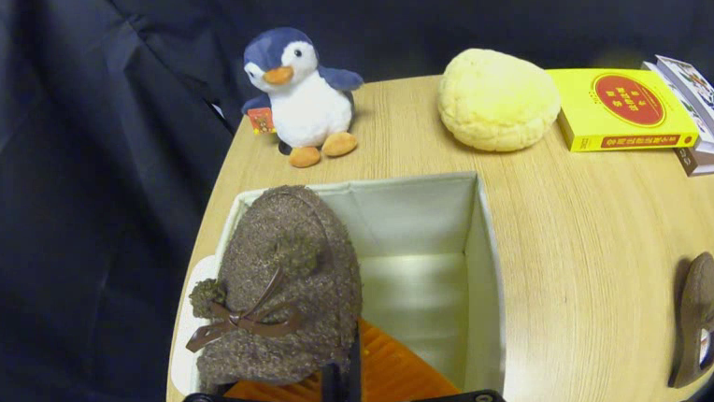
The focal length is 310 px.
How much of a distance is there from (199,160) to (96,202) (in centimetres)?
36.7

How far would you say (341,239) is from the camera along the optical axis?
0.142 meters

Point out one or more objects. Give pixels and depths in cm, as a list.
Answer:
- shoe (279, 294): 11.9 cm

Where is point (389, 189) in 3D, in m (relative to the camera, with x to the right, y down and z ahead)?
(0.022, -0.009, 0.212)

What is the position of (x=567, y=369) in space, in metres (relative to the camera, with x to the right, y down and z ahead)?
(0.230, 0.208, 0.221)

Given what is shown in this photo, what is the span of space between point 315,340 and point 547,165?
393mm

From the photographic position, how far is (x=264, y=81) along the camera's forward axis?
366mm

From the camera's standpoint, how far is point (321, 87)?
399mm

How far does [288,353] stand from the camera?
0.097 meters

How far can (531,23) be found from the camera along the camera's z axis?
0.422m

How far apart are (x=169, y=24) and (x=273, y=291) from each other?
83.4cm

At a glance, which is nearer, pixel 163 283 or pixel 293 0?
pixel 293 0

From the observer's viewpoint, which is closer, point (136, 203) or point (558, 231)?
point (558, 231)

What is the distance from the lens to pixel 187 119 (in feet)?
2.475

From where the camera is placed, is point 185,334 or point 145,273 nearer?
point 185,334

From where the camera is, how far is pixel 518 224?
33.4 cm

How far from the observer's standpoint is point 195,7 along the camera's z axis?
51.4cm

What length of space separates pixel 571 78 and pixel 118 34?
3.248ft
